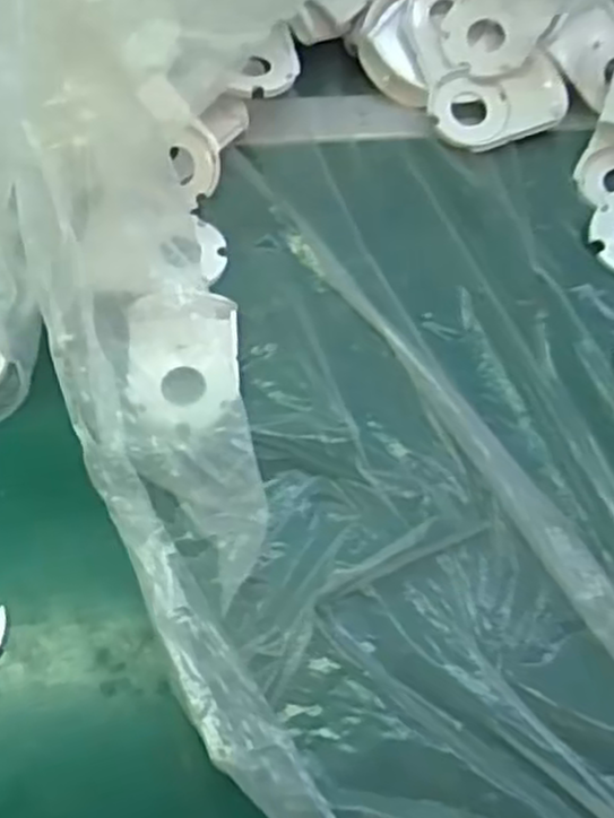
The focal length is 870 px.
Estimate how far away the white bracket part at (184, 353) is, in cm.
45.6
